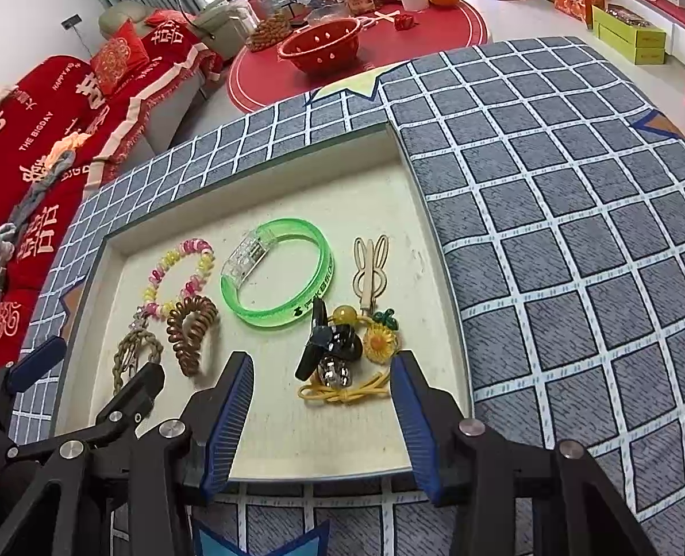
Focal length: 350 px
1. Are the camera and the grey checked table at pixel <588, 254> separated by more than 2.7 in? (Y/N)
Y
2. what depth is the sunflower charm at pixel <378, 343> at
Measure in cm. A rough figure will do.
approximately 17 cm
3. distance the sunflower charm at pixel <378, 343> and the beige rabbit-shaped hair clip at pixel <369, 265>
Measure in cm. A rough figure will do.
approximately 5 cm
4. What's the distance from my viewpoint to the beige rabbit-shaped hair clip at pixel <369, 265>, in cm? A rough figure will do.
approximately 21 cm
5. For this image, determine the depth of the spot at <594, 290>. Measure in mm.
approximately 154 mm
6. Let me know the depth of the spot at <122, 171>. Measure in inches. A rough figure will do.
approximately 42 in
